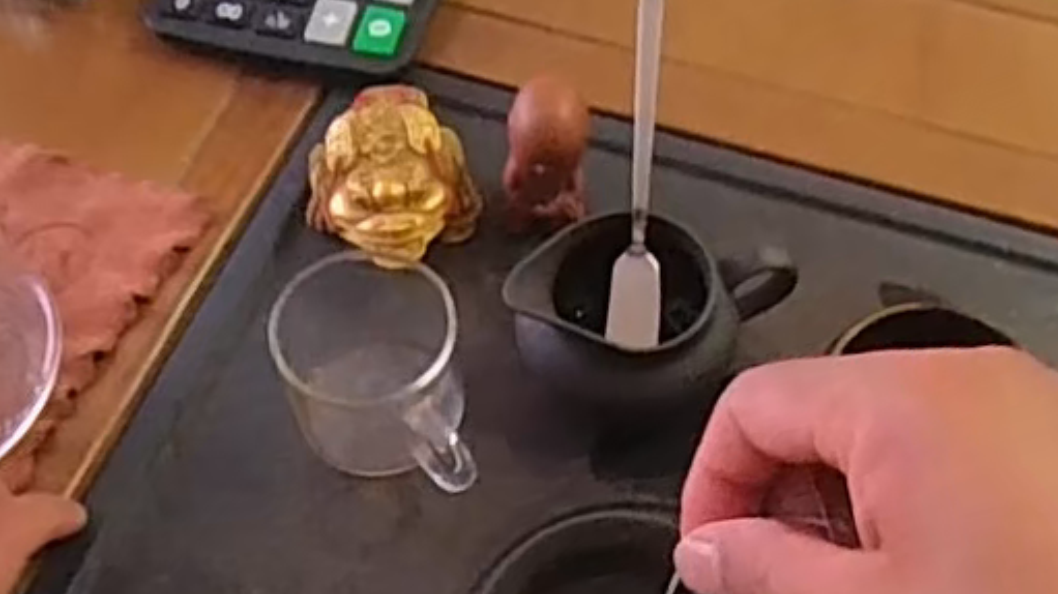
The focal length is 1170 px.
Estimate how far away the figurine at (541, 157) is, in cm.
44.2
